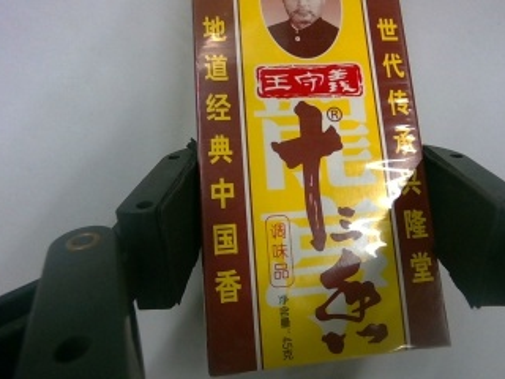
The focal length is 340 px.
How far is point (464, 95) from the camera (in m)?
0.123
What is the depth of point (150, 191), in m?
0.067
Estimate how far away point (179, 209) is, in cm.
7.0
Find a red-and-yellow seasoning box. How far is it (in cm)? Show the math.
Pixel: (322, 275)
Opposite edges: (202, 188), (420, 162)
Size in the image = sqrt((420 - 202)**2 + (188 - 162)**2) = 220 px
True size ~ 5.1 cm
Distance = focal length * true size / size in the image = 340 * 5.1 / 220 = 7.9 cm
